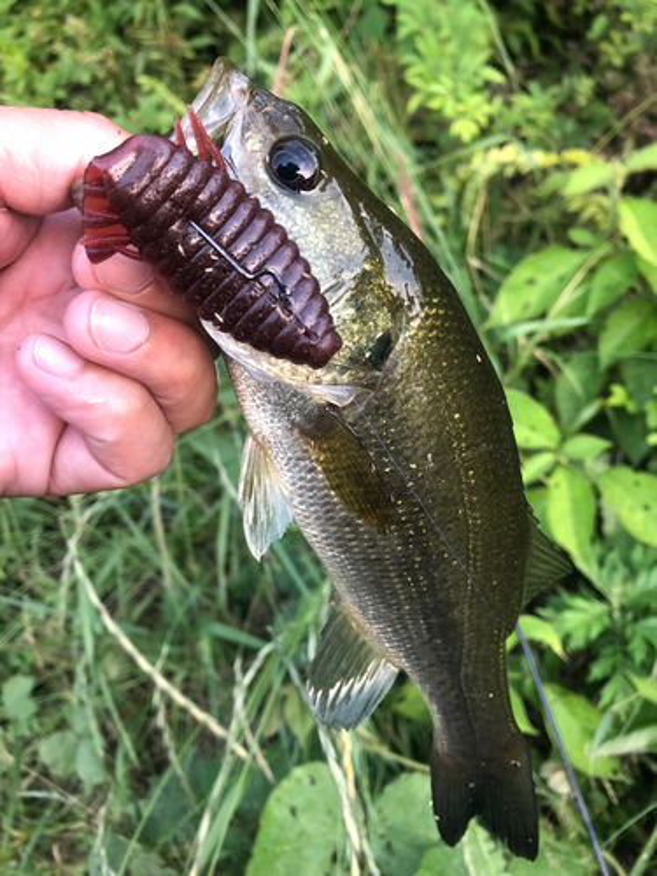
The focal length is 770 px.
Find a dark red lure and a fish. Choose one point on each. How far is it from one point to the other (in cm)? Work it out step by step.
Dark red lure: at (207, 244), depth ≈ 17.4 cm
Fish: at (386, 466), depth ≈ 20.6 cm
Difference in the image plane ≈ 6.7 cm
Depth difference = 20.6 - 17.4 = 3.2 cm
Distance = sqrt(difference in the image plane^2 + depth difference^2) = sqrt(6.7^2 + 3.2^2) = 7.4 cm
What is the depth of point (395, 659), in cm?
24.5
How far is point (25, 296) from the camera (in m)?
0.240
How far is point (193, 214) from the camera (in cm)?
17.1
